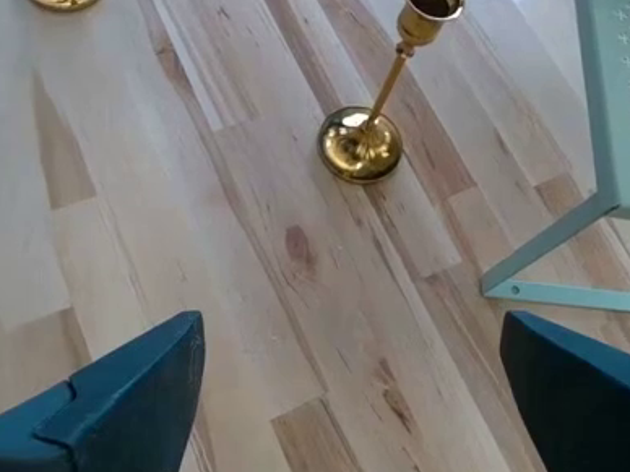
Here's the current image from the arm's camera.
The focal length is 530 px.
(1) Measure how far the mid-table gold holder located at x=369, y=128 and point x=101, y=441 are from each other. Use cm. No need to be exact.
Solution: 36
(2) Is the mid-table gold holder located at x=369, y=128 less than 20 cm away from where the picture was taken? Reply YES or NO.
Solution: NO.
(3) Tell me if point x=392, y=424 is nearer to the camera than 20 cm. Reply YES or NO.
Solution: NO.
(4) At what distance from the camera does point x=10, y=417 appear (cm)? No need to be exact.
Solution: 6
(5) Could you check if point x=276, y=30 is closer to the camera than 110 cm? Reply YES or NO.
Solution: YES.
